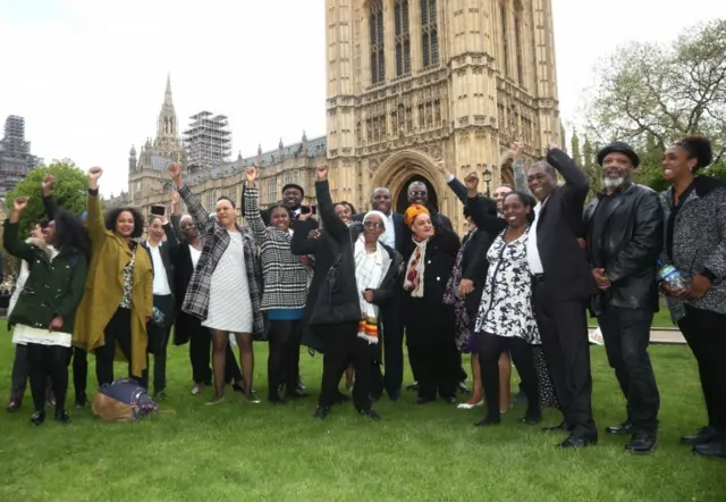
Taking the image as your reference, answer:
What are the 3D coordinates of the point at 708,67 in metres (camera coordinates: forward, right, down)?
(22.91, 15.22, -8.07)

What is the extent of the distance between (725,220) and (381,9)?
3430cm

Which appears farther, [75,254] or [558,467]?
[75,254]

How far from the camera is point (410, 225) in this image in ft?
20.2

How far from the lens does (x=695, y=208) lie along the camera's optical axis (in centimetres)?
405

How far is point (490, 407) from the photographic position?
4734 mm

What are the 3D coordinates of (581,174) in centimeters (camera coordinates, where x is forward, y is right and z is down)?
(417, 175, -61)

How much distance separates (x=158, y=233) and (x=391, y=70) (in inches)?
1142

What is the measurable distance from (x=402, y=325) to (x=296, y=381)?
144 centimetres

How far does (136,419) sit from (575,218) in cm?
448

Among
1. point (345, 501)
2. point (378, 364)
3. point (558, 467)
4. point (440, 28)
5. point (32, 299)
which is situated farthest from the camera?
point (440, 28)

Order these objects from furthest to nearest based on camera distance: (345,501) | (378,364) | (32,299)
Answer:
1. (378,364)
2. (32,299)
3. (345,501)

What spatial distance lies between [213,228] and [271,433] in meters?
2.49

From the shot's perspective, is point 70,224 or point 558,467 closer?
point 558,467

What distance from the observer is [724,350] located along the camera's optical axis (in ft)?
12.9

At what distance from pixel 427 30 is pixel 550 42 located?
9.54 meters

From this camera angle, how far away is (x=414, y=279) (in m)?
5.97

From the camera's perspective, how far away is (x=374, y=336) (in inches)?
207

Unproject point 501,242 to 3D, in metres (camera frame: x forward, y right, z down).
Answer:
(4.89, 1.31, -0.08)

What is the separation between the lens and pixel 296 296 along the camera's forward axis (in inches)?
230

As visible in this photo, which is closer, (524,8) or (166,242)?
(166,242)

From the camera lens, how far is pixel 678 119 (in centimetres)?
2370

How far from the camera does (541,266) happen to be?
14.4 feet
